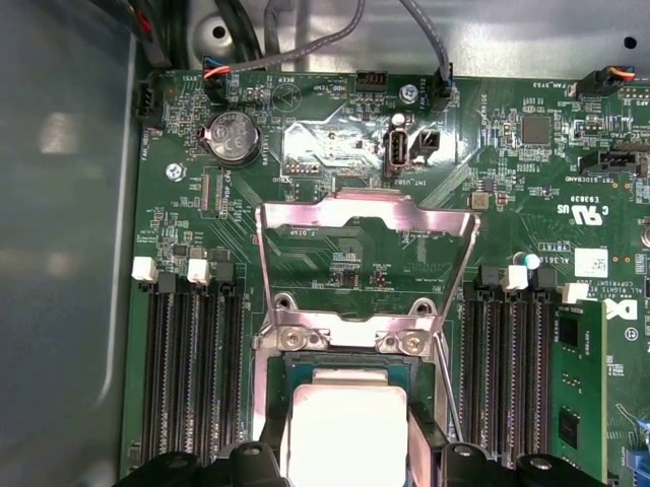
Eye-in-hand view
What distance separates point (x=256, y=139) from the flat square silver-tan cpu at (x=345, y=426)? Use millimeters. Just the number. 115
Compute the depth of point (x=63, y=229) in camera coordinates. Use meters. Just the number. 0.127
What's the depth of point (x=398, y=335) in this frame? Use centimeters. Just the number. 15.3
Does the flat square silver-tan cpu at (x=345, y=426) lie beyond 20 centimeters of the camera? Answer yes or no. No.
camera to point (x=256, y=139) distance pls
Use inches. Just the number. 6.3
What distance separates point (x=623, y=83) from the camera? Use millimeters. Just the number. 148
